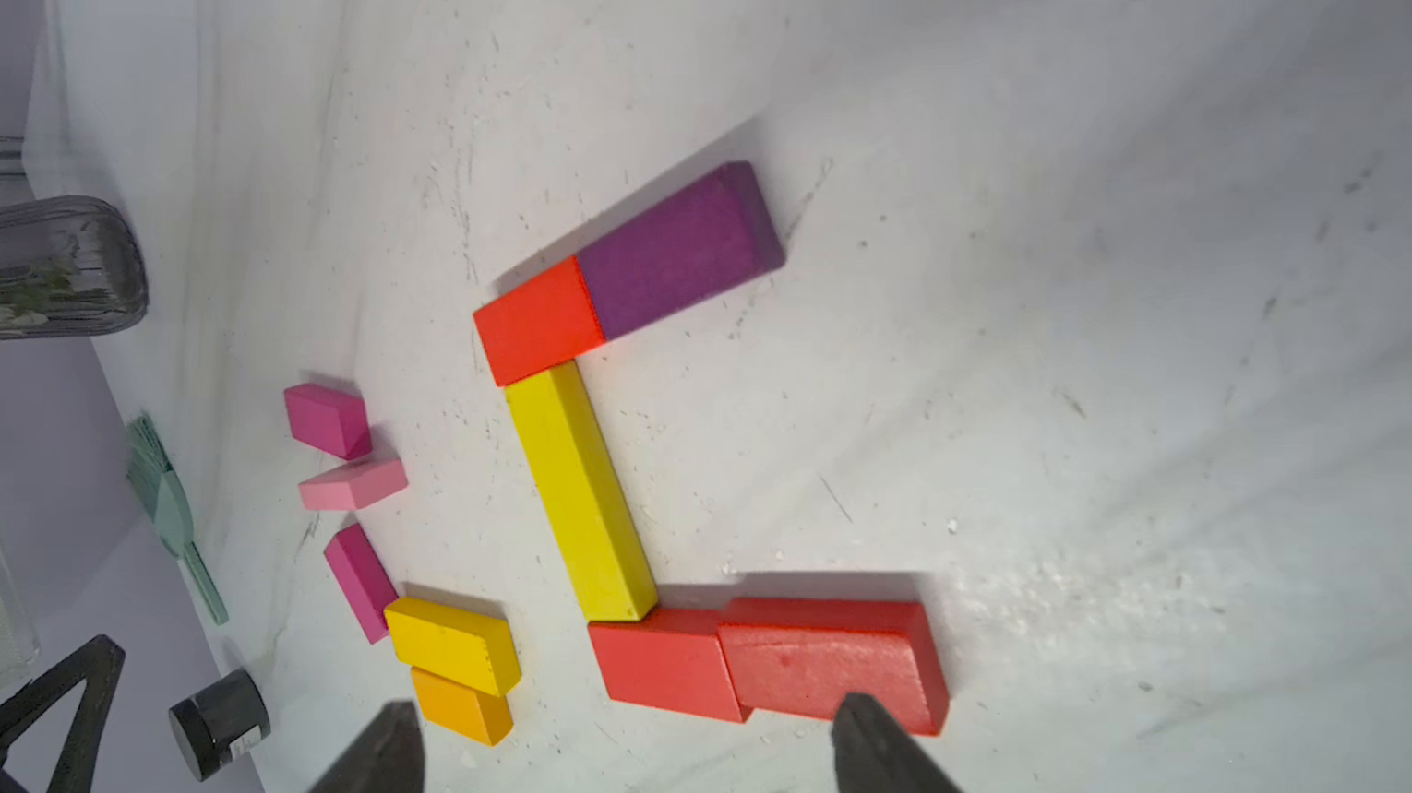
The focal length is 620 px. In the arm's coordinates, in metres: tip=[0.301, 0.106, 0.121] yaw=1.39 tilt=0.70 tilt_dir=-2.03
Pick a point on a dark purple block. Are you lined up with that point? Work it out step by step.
Dark purple block: at (686, 250)
Spot straight below the gripper: (862, 488)
Error right in the picture ≈ -0.048 m
Error up in the picture ≈ 0.058 m
Picture right, in the arm's axes = (cos(yaw), sin(yaw)) = (cos(1.39), sin(1.39)) = (0.180, 0.984)
Picture up, in the arm's axes = (-sin(yaw), cos(yaw)) = (-0.984, 0.180)
Move = error right × picture right + error up × picture up = -0.048 × (0.180, 0.984) + 0.058 × (-0.984, 0.180) = (-0.066, -0.037) m
Goal = tip + move = (0.301, 0.106) + (-0.066, -0.037) = (0.235, 0.069) m
Distance to move = √((-0.066)² + (-0.037)²) = 0.076 m
Lined up (within 0.02 m)? 0.076 ≥ 0.02, so no
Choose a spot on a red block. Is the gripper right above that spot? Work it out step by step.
Red block: at (809, 650)
Spot straight below the gripper: (862, 488)
Error right in the picture ≈ -0.005 m
Error up in the picture ≈ -0.045 m
Picture right, in the arm's axes = (cos(yaw), sin(yaw)) = (cos(1.39), sin(1.39)) = (0.180, 0.984)
Picture up, in the arm's axes = (-sin(yaw), cos(yaw)) = (-0.984, 0.180)
Move = error right × picture right + error up × picture up = -0.005 × (0.180, 0.984) + (-0.045) × (-0.984, 0.180) = (0.043, -0.013) m
Goal = tip + move = (0.301, 0.106) + (0.043, -0.013) = (0.344, 0.093) m
Distance to move = √(0.043² + (-0.013)²) = 0.045 m
Lined up (within 0.02 m)? 0.045 ≥ 0.02, so no
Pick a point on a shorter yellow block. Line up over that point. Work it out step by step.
Shorter yellow block: at (452, 642)
Spot straight below the gripper: (862, 488)
Error right in the picture ≈ -0.180 m
Error up in the picture ≈ -0.128 m
Picture right, in the arm's axes = (cos(yaw), sin(yaw)) = (cos(1.39), sin(1.39)) = (0.180, 0.984)
Picture up, in the arm's axes = (-sin(yaw), cos(yaw)) = (-0.984, 0.180)
Move = error right × picture right + error up × picture up = -0.180 × (0.180, 0.984) + (-0.128) × (-0.984, 0.180) = (0.094, -0.200) m
Goal = tip + move = (0.301, 0.106) + (0.094, -0.200) = (0.395, -0.094) m
Distance to move = √(0.094² + (-0.200)²) = 0.221 m
Already lined up (within 0.02 m)? 0.221 ≥ 0.02, so no
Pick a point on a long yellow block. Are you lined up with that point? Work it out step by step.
Long yellow block: at (551, 404)
Spot straight below the gripper: (862, 488)
Error right in the picture ≈ -0.103 m
Error up in the picture ≈ 0.004 m
Picture right, in the arm's axes = (cos(yaw), sin(yaw)) = (cos(1.39), sin(1.39)) = (0.180, 0.984)
Picture up, in the arm's axes = (-sin(yaw), cos(yaw)) = (-0.984, 0.180)
Move = error right × picture right + error up × picture up = -0.103 × (0.180, 0.984) + 0.004 × (-0.984, 0.180) = (-0.022, -0.101) m
Goal = tip + move = (0.301, 0.106) + (-0.022, -0.101) = (0.279, 0.005) m
Distance to move = √((-0.022)² + (-0.101)²) = 0.103 m
Lined up (within 0.02 m)? 0.103 ≥ 0.02, so no
